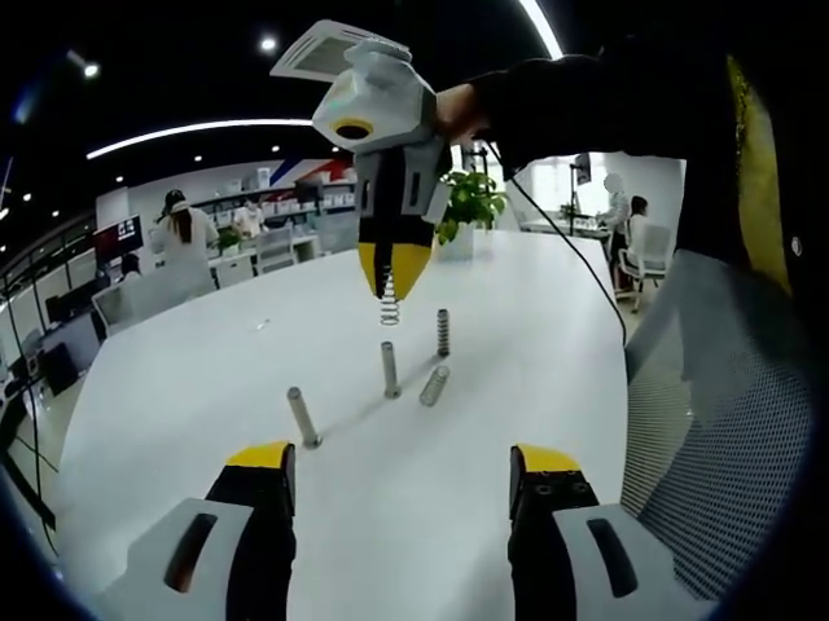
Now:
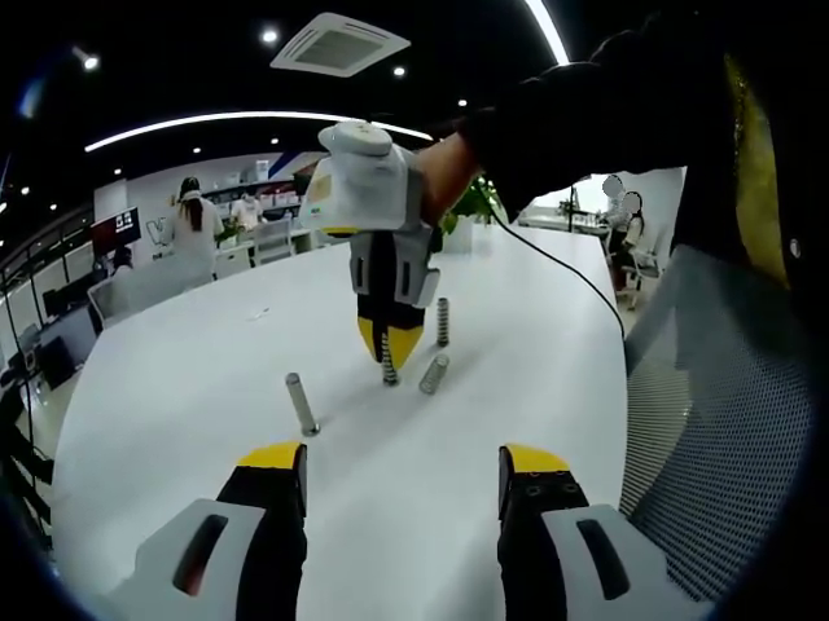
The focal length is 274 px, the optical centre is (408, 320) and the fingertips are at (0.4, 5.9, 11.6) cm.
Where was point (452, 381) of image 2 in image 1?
[453, 391]
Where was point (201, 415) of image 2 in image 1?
[204, 428]
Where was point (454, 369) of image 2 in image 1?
[454, 379]
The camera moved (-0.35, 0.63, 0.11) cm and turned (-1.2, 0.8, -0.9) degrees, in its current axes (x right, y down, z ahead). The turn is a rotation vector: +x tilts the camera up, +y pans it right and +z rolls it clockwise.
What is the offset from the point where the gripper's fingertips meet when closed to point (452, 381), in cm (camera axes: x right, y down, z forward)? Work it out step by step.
In image 1: (453, 391)
Lens distortion: small
With the camera's turn undone = (453, 391) rotated by (1.2, -0.8, 0.9) degrees = (448, 385)
Parallax in x = 448 - 452 = -4 px, too small to triangulate
Depth ≈ 27.1 cm
Right of the camera ≈ 4.4 cm
Down from the camera ≈ 6.2 cm
From the fingertips = (right, down, depth) - fingertips = (4.4, 6.2, 27.1) - (0.4, 5.9, 11.6) = (4.0, 0.3, 15.5) cm
Between the fingers? no
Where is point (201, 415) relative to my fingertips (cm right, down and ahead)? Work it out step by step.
In image 1: (204, 428)
Lens distortion: too large to triangulate
Depth ≈ 22.0 cm
Right of the camera ≈ -22.4 cm
Down from the camera ≈ 10.3 cm
From the fingertips = (right, down, depth) - fingertips = (-22.4, 10.3, 22.0) - (0.4, 5.9, 11.6) = (-22.8, 4.4, 10.4) cm
Between the fingers? no
